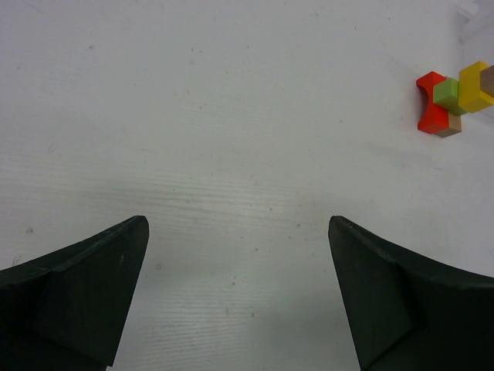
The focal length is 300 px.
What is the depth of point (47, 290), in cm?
7.8
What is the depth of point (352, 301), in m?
0.12
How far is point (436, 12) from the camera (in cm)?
47.1
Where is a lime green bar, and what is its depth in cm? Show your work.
Location: (446, 89)
Opposite edges: (443, 81), (452, 113)
Size in the image = sqrt((452 - 443)**2 + (113 - 81)**2) = 33 px
True size ~ 4.3 cm
Distance from the camera = focal length * true size / size in the image = 300 * 4.3 / 33 = 39.1 cm
